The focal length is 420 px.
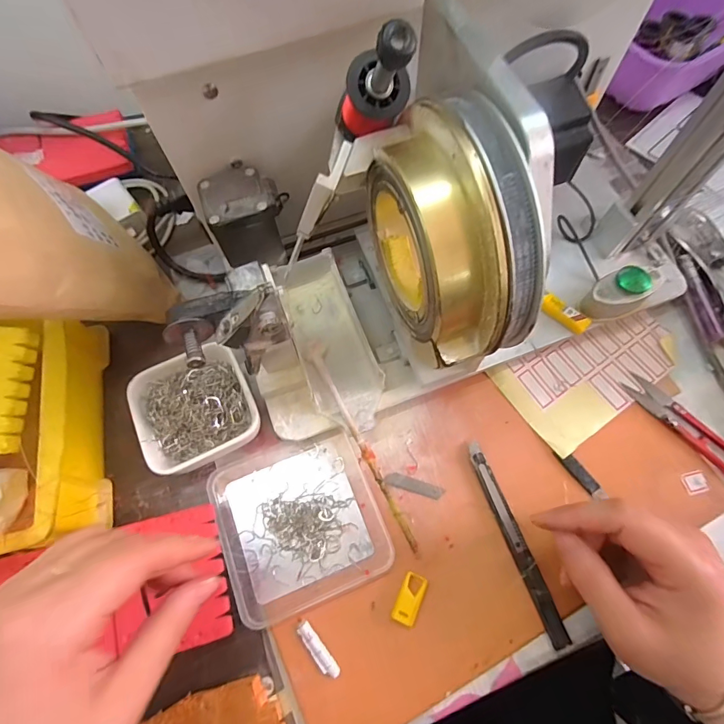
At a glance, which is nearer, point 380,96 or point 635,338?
point 380,96

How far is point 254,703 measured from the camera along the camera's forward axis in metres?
0.253

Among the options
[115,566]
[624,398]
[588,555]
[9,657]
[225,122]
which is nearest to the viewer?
[9,657]

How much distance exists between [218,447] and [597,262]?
1.125ft

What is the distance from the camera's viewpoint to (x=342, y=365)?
1.052 feet

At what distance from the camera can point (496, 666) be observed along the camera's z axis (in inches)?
10.45

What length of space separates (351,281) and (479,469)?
0.175 meters

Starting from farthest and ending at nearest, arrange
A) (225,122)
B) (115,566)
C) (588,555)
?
(225,122)
(588,555)
(115,566)

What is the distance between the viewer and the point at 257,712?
0.251 meters

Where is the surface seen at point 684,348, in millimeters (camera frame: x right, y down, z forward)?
(259, -11, 339)

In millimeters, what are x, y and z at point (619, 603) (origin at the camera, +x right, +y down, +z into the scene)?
(134, 126, 219)

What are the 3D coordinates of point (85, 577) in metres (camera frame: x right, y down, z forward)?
(-0.110, 0.086, 0.167)

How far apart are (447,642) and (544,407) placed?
0.176 m

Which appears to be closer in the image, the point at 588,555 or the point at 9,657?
the point at 9,657

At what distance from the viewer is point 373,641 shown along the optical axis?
0.890ft

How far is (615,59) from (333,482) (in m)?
0.385

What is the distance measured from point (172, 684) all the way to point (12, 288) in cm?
25.2

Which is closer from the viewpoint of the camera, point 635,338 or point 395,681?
point 395,681

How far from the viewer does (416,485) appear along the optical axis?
30.7 cm

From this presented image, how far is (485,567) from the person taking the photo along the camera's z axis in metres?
0.285

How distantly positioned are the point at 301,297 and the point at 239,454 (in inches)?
5.18

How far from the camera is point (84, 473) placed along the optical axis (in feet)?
0.943

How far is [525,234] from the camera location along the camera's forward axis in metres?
0.159
